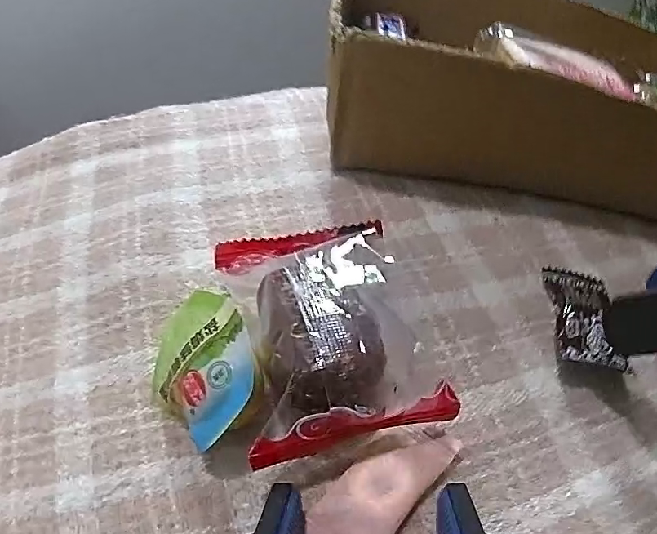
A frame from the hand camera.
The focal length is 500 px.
the surface at column 614, row 246 depth (centimetres) = 20.2
farther from camera (the surface at column 472, row 509 vs the surface at column 173, row 357) = surface at column 173, row 357
the surface at column 486, row 468 camera distance (centimetres) = 12.9
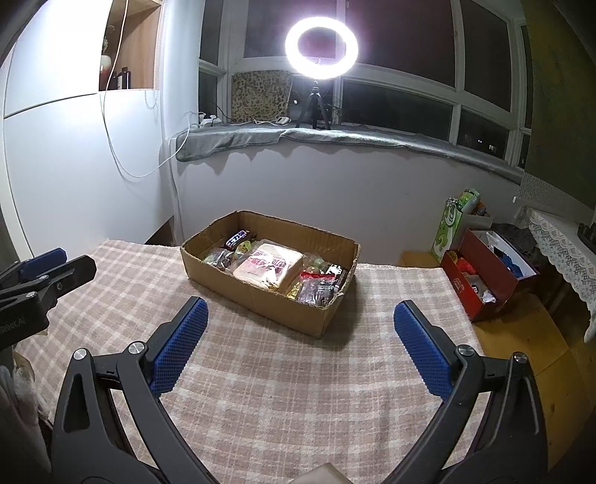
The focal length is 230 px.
the surface at column 453, row 182 depth (centimetres) = 73.1
farther from camera (the surface at column 240, row 219 vs the surface at column 300, row 200) = surface at column 300, row 200
the surface at column 376, row 77 camera distance (centimetres) = 115.6
